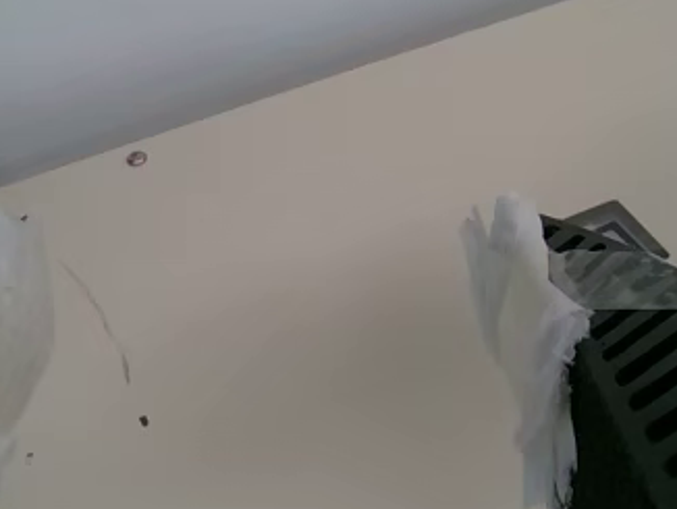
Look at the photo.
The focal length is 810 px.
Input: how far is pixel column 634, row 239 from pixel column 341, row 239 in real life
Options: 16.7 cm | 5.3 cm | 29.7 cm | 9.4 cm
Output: 16.7 cm
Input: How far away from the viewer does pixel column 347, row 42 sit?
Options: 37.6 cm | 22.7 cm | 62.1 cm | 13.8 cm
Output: 62.1 cm
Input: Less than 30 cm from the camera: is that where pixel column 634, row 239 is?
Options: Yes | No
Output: No
